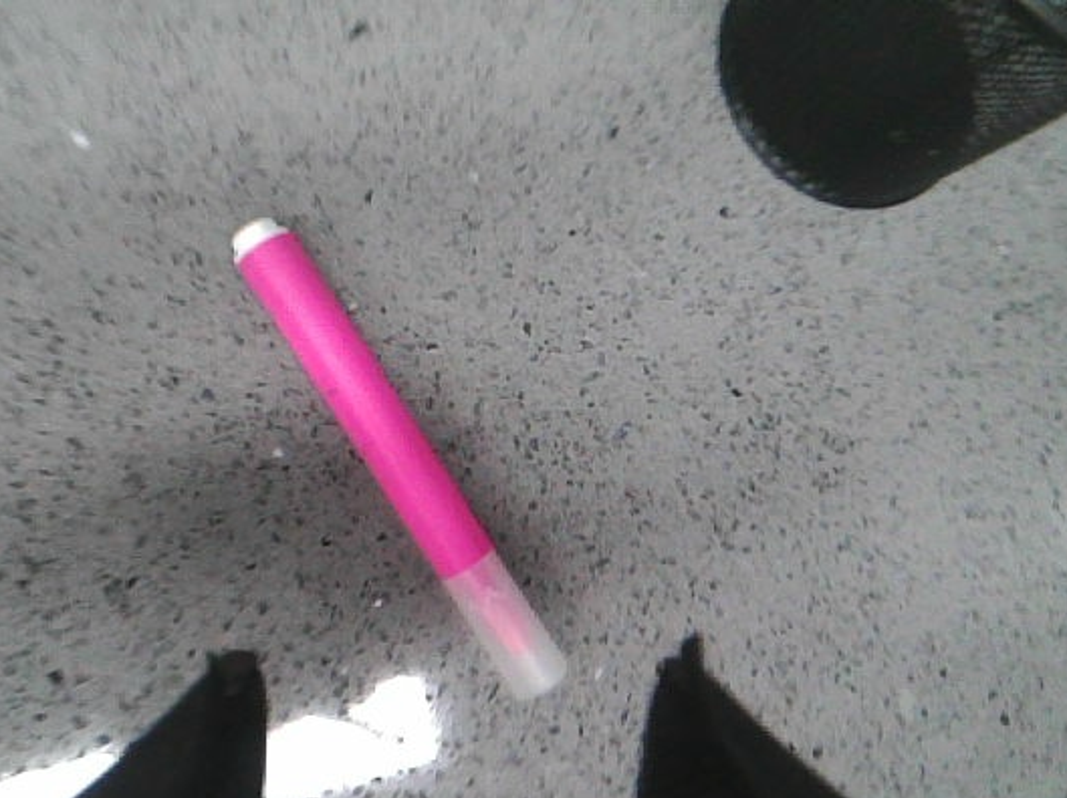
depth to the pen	23 cm
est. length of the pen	13 cm
